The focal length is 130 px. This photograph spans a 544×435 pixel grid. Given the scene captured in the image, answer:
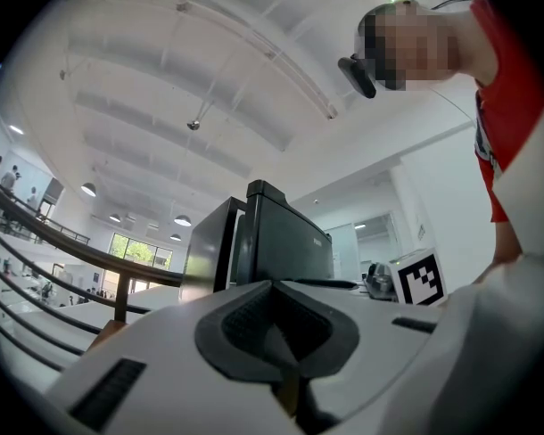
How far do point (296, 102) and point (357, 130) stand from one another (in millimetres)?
1192

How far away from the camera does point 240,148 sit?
3.067 m

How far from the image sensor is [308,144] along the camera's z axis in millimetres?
2248

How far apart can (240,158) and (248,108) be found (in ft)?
4.648

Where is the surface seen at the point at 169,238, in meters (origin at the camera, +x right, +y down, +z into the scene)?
(-4.910, 1.010, 5.554)

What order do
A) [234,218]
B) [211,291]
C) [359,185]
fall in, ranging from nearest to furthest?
[211,291]
[234,218]
[359,185]

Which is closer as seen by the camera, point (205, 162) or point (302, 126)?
point (302, 126)

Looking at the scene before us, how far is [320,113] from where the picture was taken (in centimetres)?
191.0

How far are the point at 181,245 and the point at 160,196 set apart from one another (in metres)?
2.596

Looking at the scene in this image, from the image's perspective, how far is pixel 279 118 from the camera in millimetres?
2270

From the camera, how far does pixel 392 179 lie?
238.4 cm

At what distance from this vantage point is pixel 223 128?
2554 mm

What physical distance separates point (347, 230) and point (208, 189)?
15.164 ft

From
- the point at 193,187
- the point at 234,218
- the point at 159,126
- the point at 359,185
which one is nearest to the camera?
the point at 234,218

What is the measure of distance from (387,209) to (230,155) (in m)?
4.135

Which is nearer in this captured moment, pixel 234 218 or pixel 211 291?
pixel 211 291

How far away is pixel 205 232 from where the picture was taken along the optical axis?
0.339m

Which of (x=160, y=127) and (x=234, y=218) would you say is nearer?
(x=234, y=218)

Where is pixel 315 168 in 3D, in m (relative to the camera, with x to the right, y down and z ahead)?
(0.666, -0.766, 1.957)

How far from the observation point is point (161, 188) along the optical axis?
416.8 cm

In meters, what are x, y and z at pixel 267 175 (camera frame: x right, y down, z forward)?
(-0.116, -0.998, 3.083)

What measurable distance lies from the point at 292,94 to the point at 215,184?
3474 mm

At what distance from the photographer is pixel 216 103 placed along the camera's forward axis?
6.223ft
